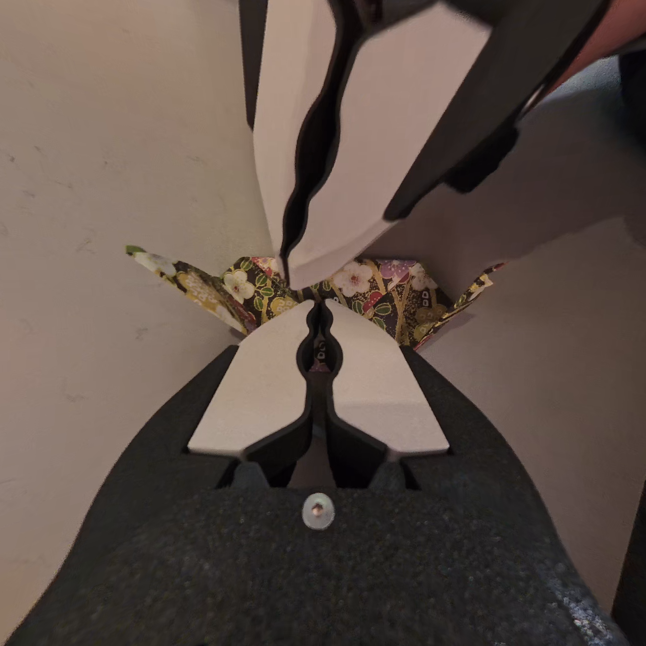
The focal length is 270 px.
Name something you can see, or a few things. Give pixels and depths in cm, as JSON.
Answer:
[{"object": "floral paper", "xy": [381, 297], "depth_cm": 14.7}]

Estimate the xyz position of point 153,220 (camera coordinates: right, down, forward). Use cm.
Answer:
(-9.3, -5.7, 14.9)

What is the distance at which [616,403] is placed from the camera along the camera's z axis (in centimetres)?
14.7

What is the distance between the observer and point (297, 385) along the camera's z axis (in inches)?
3.13

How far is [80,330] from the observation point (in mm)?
143

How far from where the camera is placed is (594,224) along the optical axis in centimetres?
15.5

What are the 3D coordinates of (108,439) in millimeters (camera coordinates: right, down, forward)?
(-110, 60, 139)

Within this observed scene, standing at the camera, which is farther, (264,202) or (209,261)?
(209,261)

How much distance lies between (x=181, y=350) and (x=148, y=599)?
118mm

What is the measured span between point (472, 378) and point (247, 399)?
0.409ft

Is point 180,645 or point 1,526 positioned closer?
point 180,645

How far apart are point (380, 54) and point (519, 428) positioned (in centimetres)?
17.1

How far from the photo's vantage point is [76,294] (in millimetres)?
144

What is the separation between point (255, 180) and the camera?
153mm

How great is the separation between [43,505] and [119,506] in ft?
0.458

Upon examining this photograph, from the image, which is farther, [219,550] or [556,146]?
[556,146]

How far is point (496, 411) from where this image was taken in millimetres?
145

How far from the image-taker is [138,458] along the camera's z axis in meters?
0.061
